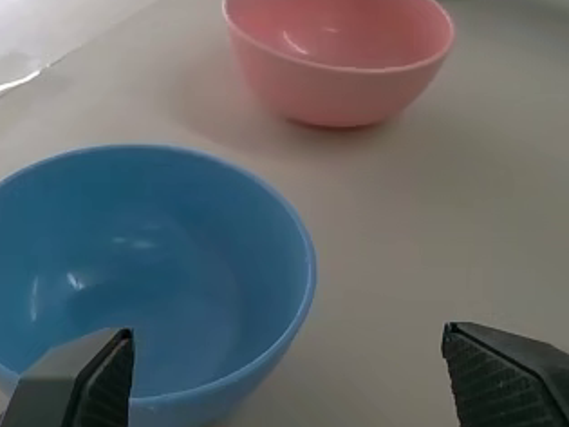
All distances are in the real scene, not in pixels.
pixel (376, 93)–pixel (221, 344) distance:
15.9 centimetres
foreground pick, pixel (221, 344) vs pixel (501, 404):
pixel (501, 404)
more distant of pixel (376, 93) / pixel (181, 203):
pixel (376, 93)
d(pixel (501, 404), pixel (181, 203)):
22.2 centimetres
